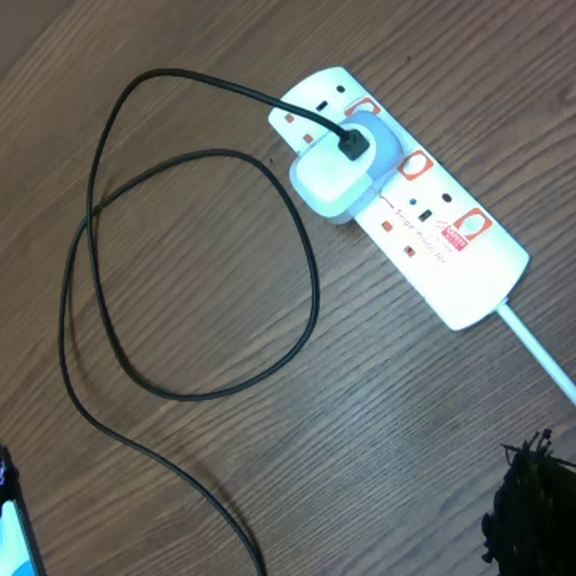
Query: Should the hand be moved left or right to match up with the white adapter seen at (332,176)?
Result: I'd say right.
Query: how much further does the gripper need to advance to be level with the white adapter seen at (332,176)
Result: That'd be 25.9 cm.
